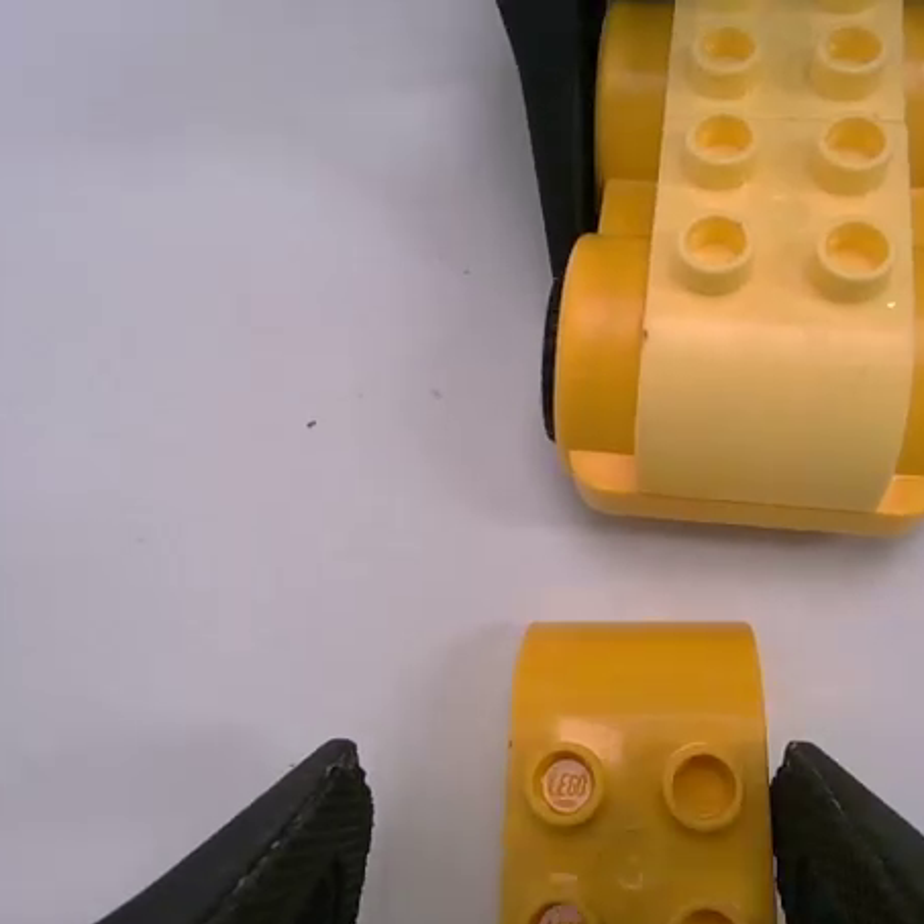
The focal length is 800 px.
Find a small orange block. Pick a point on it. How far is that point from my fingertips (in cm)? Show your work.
Where the fingertips would meet: pixel (566, 786), depth ≈ 9.5 cm
Small orange block: pixel (637, 684), depth ≈ 9.5 cm
Ahead = object depth - fingertip depth = 9.5 - 9.5 = 0.0 cm
Right of the fingertips ≈ 0.8 cm
Down from the fingertips ≈ -1.2 cm
Distance = √(ahead² + right² + down²) = √(0.0² + 0.8² + (-1.2)²) = 1.4 cm
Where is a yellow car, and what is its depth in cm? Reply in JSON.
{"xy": [774, 390], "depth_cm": 10.1}
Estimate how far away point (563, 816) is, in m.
0.086
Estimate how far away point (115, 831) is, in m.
0.121
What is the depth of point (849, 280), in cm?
9.6
